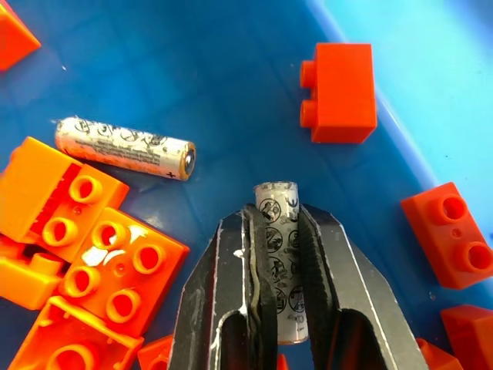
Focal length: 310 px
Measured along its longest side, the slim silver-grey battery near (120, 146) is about 49 mm.
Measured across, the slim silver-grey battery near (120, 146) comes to 13 mm.
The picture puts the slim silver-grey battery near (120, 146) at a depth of 103 mm.
